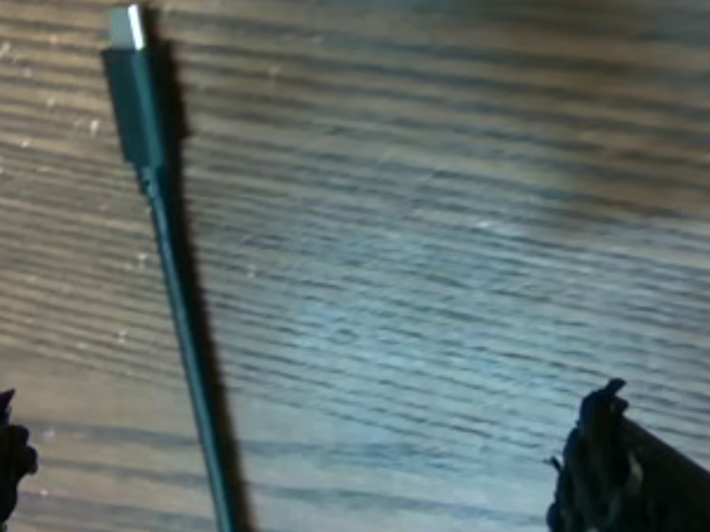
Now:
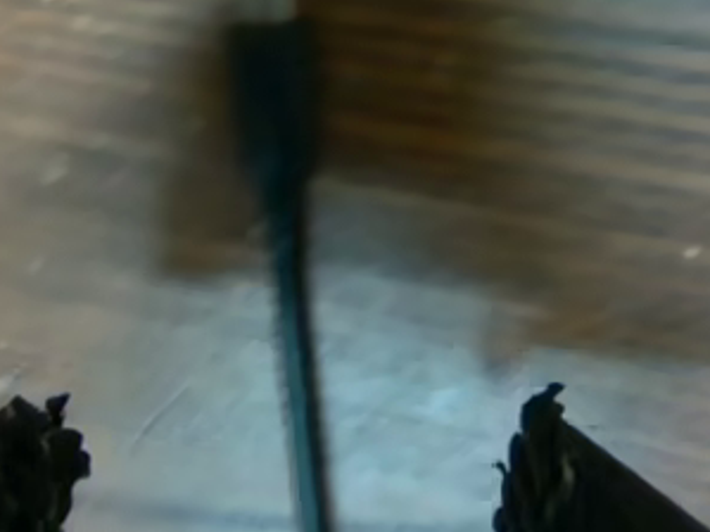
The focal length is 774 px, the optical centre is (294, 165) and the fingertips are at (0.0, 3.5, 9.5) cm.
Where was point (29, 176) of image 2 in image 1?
out of view
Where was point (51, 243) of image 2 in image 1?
[0, 222]
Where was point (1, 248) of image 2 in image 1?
out of view
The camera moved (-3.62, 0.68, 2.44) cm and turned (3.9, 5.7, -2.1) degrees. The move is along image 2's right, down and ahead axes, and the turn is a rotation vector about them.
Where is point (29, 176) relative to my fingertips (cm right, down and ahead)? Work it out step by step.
Same point in image 1: out of view, so can't triangulate
Depth ≈ 12.1 cm
Right of the camera = (x - centre x) · depth / focal length = (29 - 294) · 12.1 / 774 = -4.1 cm
Down from the camera = (y - centre y) · depth / focal length = (176 - 165) · 12.1 / 774 = 0.2 cm
Offset = (right, down, depth) - fingertips = (-4.1, 0.2, 12.1) - (0.0, 3.5, 9.5) = (-4.1, -3.3, 2.6) cm
Between the fingers? no
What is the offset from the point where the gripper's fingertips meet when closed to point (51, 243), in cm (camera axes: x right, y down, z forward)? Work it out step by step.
Same point in image 1: (0, 222)
Lens distortion: small
Corrected for the turn = (0, 222) rotated by (-3.9, -5.7, 2.1) degrees = (-97, 266)
Shift in x = -97 - 51 = -148 px
Pixels from centre = -97 - 294 = -391 px
Depth = (focal length · move right - pixels from centre · move ahead) / shift = (774 · (-3.62) - (-391) · 2.44) / (-148) = (-2801.88 - (-954.04)) / (-148) = -1847.84 / (-148) = 12.5 cm
Right of the camera = (x - centre x) · depth / focal length = (51 - 294) · 12.5 / 774 = -3.9 cm
Down from the camera = (y - centre y) · depth / focal length = (243 - 165) · 12.5 / 774 = 1.3 cm
Offset = (right, down, depth) - fingertips = (-3.9, 1.3, 12.5) - (0.0, 3.5, 9.5) = (-3.9, -2.2, 3.0) cm
Between the fingers? no
